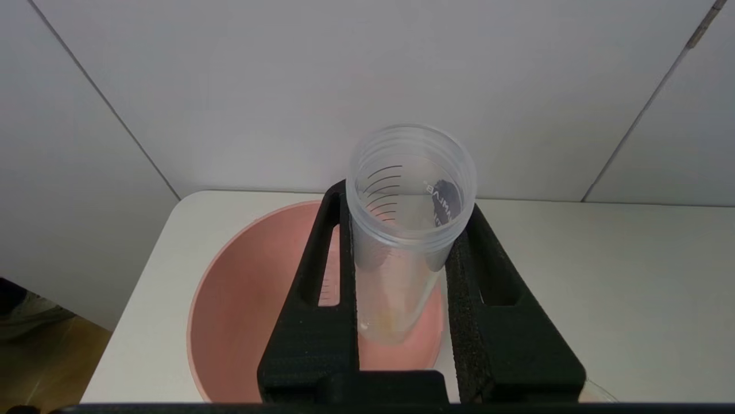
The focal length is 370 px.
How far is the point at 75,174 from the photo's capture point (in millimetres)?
370

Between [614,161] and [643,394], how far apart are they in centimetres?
16.9

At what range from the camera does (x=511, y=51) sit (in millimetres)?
229

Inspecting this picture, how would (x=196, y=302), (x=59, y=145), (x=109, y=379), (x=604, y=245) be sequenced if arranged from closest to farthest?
(x=196, y=302), (x=109, y=379), (x=604, y=245), (x=59, y=145)

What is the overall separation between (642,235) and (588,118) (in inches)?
5.00

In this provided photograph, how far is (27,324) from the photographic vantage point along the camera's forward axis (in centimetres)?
97.2

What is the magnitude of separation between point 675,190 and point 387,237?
0.34 m

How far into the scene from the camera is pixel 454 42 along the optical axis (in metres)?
0.23

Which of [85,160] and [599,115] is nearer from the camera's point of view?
[599,115]

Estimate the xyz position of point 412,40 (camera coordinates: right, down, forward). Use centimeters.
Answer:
(3.0, -10.2, 23.0)

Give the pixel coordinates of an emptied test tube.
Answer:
(408,230)

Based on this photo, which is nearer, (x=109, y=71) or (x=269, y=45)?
(x=269, y=45)

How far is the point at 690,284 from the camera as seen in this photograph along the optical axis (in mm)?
286

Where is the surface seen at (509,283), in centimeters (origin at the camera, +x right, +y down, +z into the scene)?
(3.3, 1.8, 8.3)

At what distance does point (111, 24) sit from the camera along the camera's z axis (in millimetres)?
239

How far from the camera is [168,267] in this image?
32.8 cm

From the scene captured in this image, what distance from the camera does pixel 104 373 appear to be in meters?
0.28

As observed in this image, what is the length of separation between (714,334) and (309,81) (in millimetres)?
341
